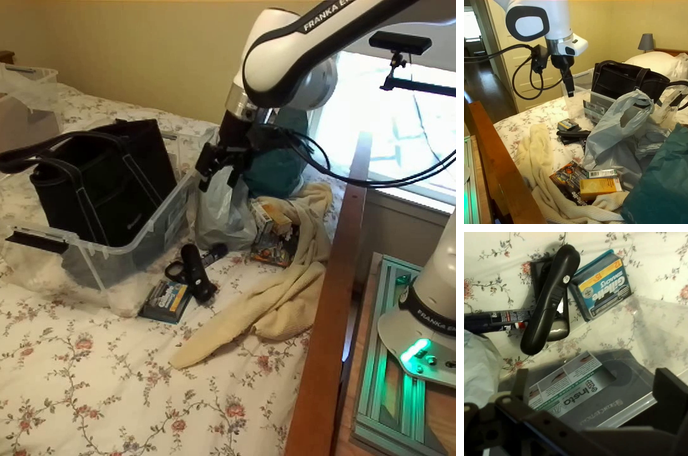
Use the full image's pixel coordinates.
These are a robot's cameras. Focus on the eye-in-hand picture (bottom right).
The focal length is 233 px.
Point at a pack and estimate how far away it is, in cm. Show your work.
Position in the image: (602, 287)
Edge pixels: (575, 300), (624, 269)
Apparent size = sqrt((624 - 575)**2 + (300 - 269)**2) = 58 px
Actual size ~ 10.0 cm
Distance from the camera = focal length * actual size / apparent size = 233 * 10.0 / 58 = 40.2 cm
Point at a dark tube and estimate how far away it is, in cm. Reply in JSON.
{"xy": [486, 322], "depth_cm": 40.2}
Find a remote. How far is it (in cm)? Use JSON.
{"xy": [550, 300], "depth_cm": 39.0}
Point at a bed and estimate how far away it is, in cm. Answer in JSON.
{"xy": [480, 273], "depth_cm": 38.3}
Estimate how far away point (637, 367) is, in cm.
48.0
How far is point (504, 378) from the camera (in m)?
0.497
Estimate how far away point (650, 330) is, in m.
0.528
